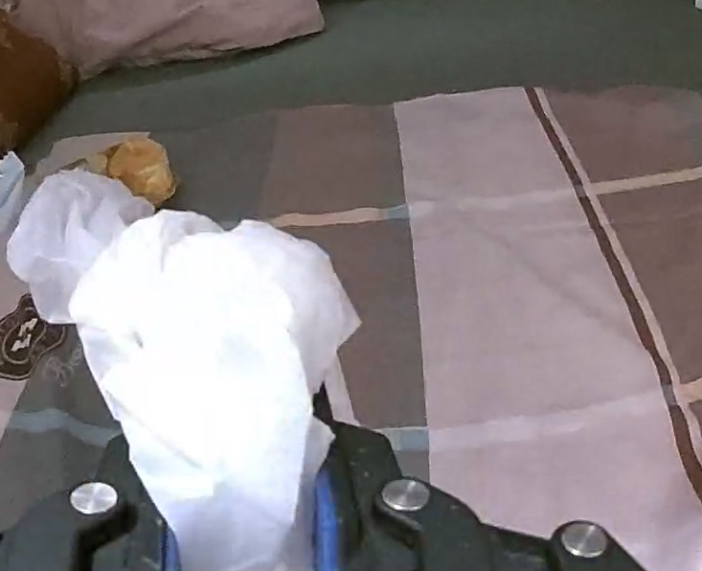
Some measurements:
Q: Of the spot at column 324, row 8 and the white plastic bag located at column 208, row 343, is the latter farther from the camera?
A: No.
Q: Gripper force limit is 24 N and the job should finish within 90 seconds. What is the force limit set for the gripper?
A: 24 N
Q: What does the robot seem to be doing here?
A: Picking up crumpled white material
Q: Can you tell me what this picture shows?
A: A black gripper holds a crumpled white item above a patterned cloth, with another crumpled whitish item and a small yellowish-brown one nearby.
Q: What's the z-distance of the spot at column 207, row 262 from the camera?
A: 9.1 cm.
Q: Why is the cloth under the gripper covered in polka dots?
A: It isn't; the cloth has a pattern of large blocks and stripes.
